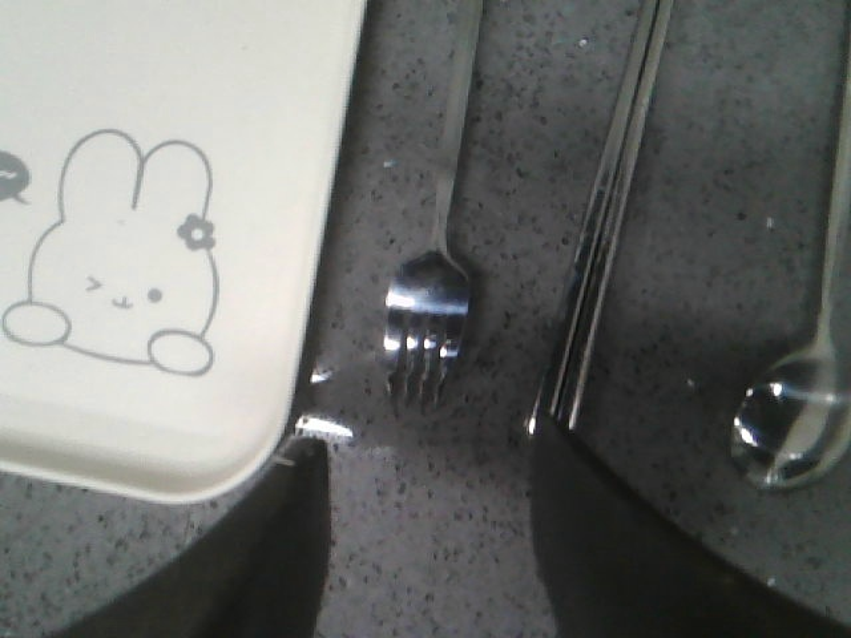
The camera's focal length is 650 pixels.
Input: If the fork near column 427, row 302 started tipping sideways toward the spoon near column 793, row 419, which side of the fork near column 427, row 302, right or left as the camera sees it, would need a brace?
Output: right
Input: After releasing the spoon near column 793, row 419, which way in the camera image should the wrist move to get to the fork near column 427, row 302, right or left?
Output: left
